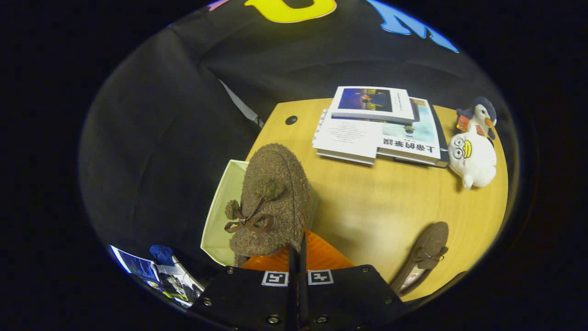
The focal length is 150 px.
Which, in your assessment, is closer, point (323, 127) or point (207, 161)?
point (323, 127)

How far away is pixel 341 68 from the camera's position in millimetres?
438

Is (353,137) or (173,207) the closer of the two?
(353,137)

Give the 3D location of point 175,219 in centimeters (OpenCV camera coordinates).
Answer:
(-76.4, 34.6, 65.7)

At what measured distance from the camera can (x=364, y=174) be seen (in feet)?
1.243

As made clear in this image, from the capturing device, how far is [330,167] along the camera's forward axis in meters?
0.433

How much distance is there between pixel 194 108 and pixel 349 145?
84.0 centimetres

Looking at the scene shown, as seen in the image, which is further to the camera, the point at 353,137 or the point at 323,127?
the point at 323,127

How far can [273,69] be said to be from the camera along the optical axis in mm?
535

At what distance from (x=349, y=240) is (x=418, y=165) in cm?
29.0

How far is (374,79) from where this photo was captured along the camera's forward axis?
424mm

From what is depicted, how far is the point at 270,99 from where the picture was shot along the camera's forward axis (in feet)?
2.491

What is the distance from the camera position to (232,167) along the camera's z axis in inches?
14.60

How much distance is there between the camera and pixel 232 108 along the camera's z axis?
84.4cm

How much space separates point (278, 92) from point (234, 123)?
394 millimetres

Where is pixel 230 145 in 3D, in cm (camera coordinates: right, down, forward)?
(-45.5, -19.5, 92.2)

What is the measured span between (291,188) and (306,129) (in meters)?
0.469
